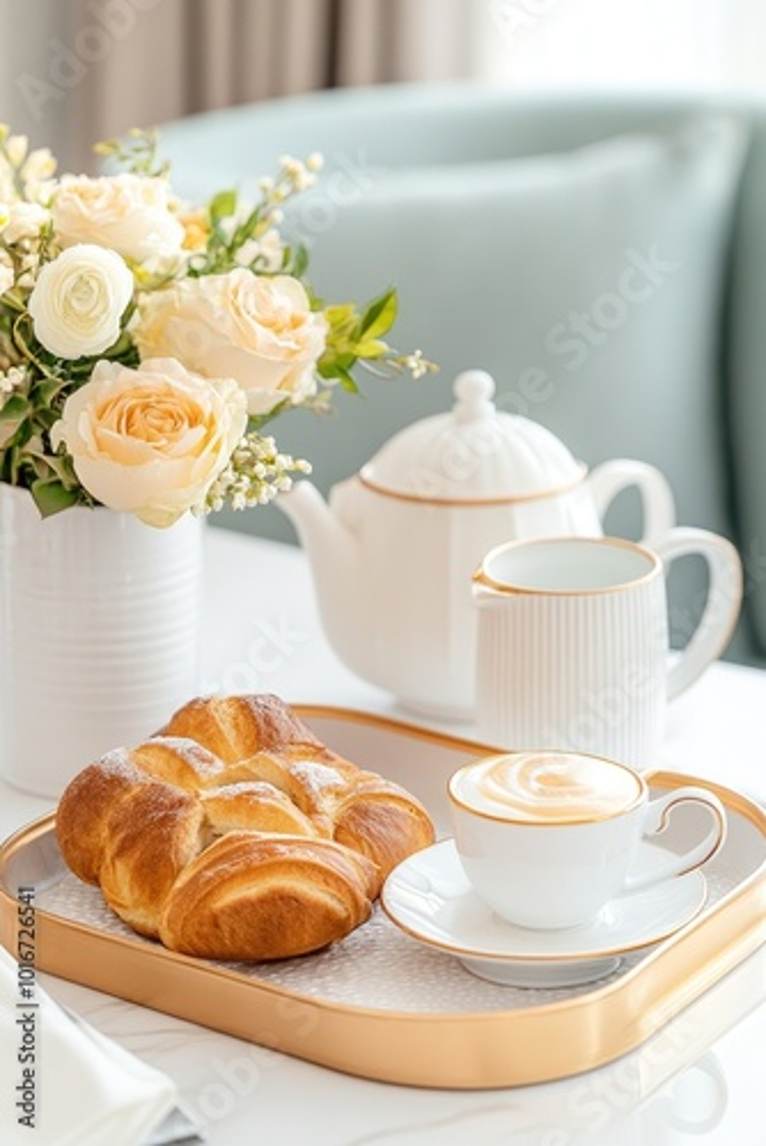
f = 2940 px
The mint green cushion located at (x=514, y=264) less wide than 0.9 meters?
yes
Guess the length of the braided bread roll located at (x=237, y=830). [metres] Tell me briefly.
It comes to about 0.17 meters.
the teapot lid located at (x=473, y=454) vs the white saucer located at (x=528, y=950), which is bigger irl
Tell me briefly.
bigger is the white saucer
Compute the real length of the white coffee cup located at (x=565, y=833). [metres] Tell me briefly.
0.12 meters, roughly.
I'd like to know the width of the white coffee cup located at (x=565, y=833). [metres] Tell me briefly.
0.08 meters wide.
